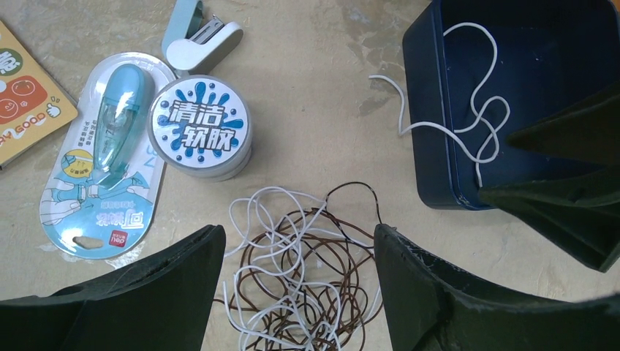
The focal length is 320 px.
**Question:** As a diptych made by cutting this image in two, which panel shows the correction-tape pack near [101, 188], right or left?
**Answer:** left

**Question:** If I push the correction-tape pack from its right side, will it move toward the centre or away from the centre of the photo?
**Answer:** away from the centre

